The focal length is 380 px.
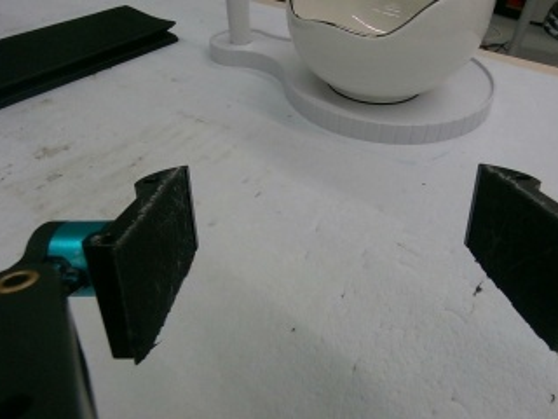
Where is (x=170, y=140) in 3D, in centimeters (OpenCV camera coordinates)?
(-7.4, -4.7, 26.4)

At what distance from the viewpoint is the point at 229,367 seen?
14.8cm

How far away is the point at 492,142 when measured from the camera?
0.25m

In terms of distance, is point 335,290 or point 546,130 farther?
point 546,130

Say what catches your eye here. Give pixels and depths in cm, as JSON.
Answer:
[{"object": "white bowl", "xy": [389, 44], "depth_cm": 21.0}]

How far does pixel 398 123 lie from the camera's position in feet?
0.81

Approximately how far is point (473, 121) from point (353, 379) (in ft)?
0.66

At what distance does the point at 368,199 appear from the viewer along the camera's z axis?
21.3cm

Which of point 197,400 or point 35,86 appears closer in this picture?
point 197,400

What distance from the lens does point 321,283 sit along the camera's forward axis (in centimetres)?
17.4

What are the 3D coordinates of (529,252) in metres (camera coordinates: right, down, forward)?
(0.058, 0.010, 0.085)

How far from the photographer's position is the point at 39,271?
72mm

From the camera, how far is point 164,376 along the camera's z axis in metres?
0.15

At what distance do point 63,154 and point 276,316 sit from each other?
0.19m

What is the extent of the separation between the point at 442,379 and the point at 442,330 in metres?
0.02

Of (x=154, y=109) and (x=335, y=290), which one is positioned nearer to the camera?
(x=335, y=290)

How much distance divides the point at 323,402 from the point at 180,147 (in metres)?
0.18

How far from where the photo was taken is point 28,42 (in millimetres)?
360
